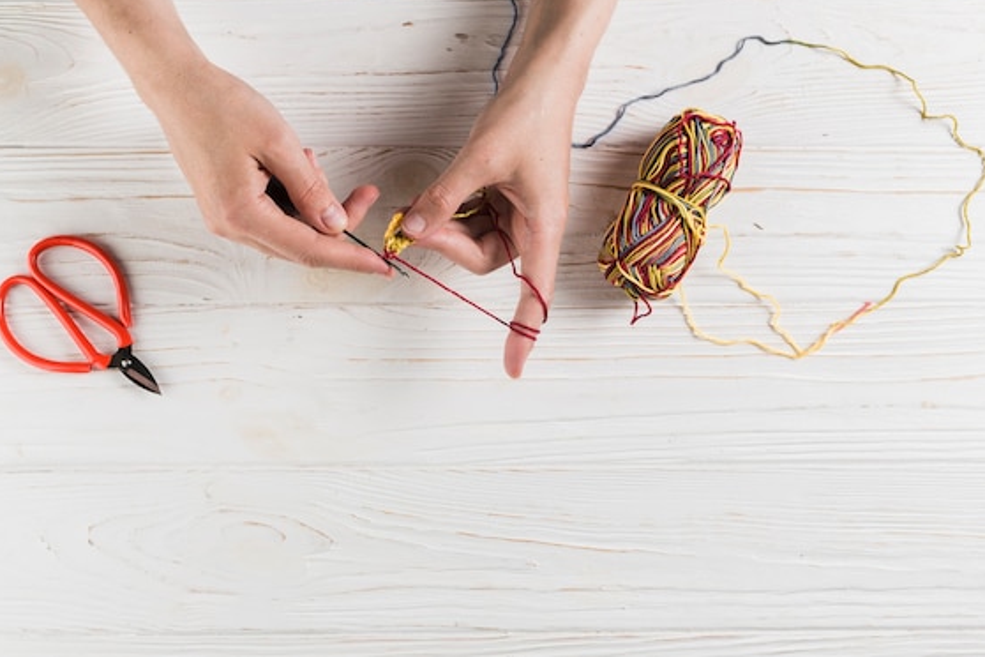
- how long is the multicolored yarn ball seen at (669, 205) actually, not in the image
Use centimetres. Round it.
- 14cm
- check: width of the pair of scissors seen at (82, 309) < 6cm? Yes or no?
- No
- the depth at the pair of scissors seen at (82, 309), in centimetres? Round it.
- 92cm
